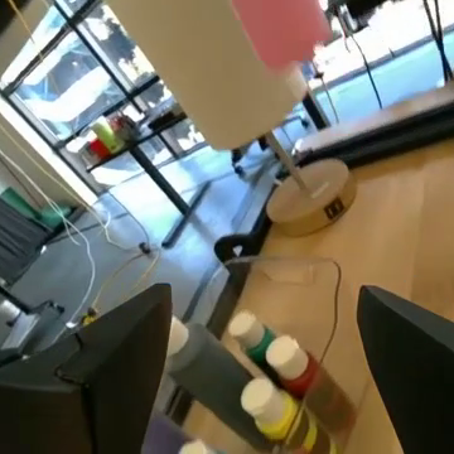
**the red bottle at (307, 380) broader than 0.71 inches**
Yep

**Tell me the distance between the camera and the red bottle at (307, 380). I need it in inches.**
13 inches

